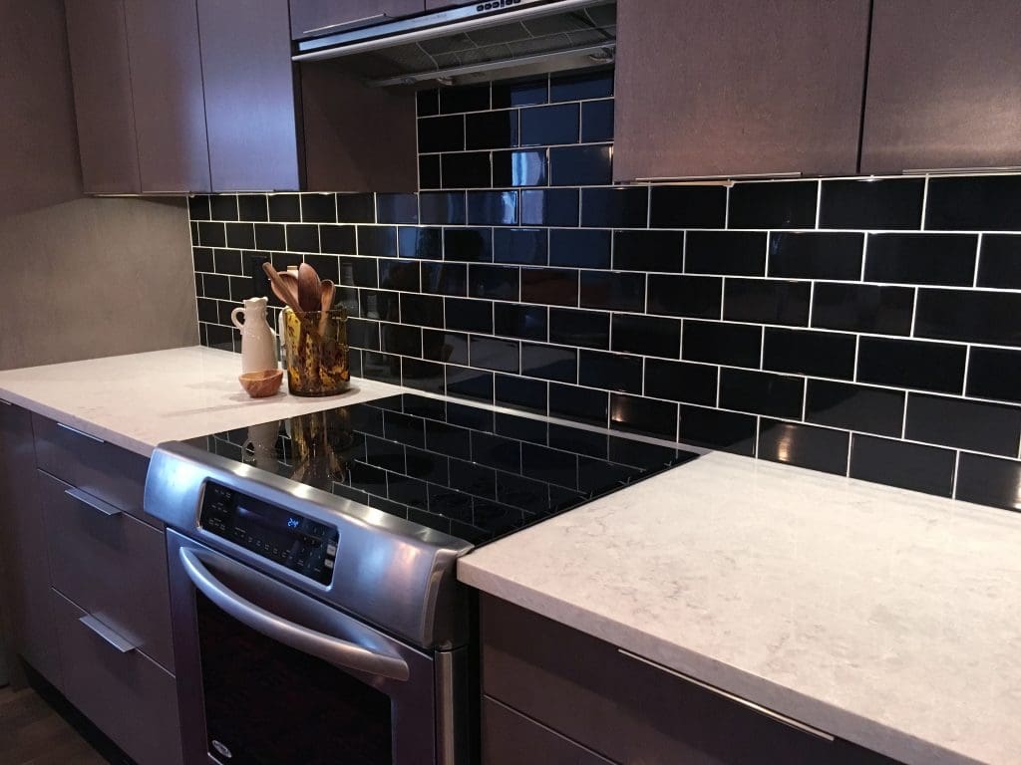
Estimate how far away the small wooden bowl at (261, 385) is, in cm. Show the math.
Edges: (239, 381), (283, 376)
Physical size ≈ 10.9 cm
Size in the image = √((283 − 239)² + (381 − 376)²) = 44 px
Focal length ≈ 840 px
Depth = focal length × physical size ÷ size in the image = 840 × 10.9 ÷ 44 = 208.1 cm
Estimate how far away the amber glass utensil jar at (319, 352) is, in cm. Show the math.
Edges: (315, 313), (315, 397)
Physical size ≈ 20.6 cm
Size in the image = 397 − 313 = 84 px
Depth = focal length × physical size ÷ size in the image = 840 × 20.6 ÷ 84 = 206.0 cm
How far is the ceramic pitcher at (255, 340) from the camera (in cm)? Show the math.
Edges: (248, 299), (262, 373)
Physical size ≈ 19.3 cm
Size in the image = √((262 − 248)² + (373 − 299)²) = 75 px
Depth = focal length × physical size ÷ size in the image = 840 × 19.3 ÷ 75 = 216.2 cm
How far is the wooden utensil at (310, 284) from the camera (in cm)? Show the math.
Edges: (308, 264), (308, 312)
Physical size ≈ 11.7 cm
Size in the image = 312 − 264 = 48 px
Depth = focal length × physical size ÷ size in the image = 840 × 11.7 ÷ 48 = 204.8 cm
